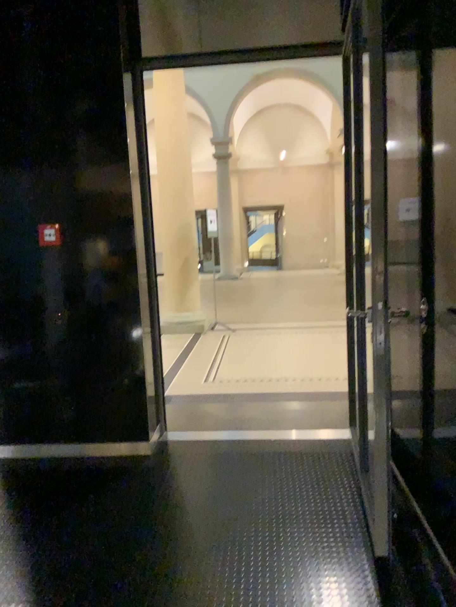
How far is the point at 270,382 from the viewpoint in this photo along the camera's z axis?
461 centimetres

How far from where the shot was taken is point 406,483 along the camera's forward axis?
106 inches

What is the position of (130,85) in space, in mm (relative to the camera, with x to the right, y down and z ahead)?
(-584, -1284, 3068)

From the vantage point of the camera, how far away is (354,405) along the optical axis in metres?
3.31

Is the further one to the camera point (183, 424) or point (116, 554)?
point (183, 424)

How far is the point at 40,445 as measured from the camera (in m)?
3.36

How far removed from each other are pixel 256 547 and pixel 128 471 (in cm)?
107

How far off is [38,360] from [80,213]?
1.01 metres

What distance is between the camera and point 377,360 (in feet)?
6.68

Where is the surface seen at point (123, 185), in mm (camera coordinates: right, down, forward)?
(-642, -696, 3141)

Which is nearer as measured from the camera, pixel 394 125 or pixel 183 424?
pixel 394 125

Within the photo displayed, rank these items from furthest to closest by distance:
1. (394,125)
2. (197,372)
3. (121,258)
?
(197,372) → (121,258) → (394,125)

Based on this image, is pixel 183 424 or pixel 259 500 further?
pixel 183 424

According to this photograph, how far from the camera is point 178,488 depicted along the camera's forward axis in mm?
2877

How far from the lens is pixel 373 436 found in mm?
2074

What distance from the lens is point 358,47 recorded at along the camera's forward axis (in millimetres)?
2537

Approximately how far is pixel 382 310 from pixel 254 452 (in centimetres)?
163

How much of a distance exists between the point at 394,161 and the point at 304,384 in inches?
95.1

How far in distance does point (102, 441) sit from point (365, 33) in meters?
2.85

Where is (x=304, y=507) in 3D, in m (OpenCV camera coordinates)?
(0.40, 1.10, 2.63)

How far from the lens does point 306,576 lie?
2.14 metres

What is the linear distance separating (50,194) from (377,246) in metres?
2.08

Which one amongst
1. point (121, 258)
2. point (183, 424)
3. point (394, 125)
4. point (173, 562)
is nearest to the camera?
point (173, 562)
